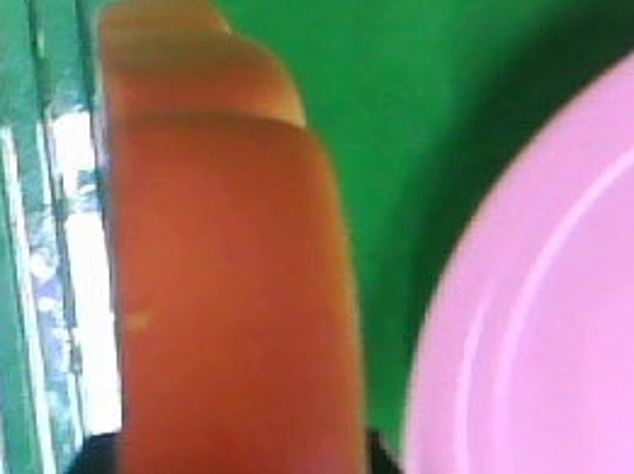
in the picture how much farther away the point at (615,202) is than the point at (263,404)
[A] 18.8 centimeters
[B] 10.3 centimeters
[A]
The point at (3,404) — depth?
[A] 6.3 centimeters
[B] 13.3 centimeters
[C] 28.3 centimeters
[C]
I'd like the distance from the camera to the point at (52,351).
[A] 28.1 centimeters
[B] 42.5 centimeters
[A]
Estimate the true distance between the point at (263,404) and the point at (52,351).
[A] 20.7 centimeters
[B] 34.0 centimeters
[A]
How far is the point at (542,115) from me, looking through this camera?
[A] 46.4 centimeters
[B] 27.4 centimeters
[C] 16.1 centimeters
[D] 78.6 centimeters
[B]
How far away from the viewer does the point at (499,151) sit?
[A] 48.1 centimeters
[B] 27.5 centimeters
[B]
How far from the camera would you say the point at (572,416) is?
[A] 14.4 centimeters
[B] 3.7 centimeters
[C] 7.3 centimeters
[D] 28.4 centimeters
[D]
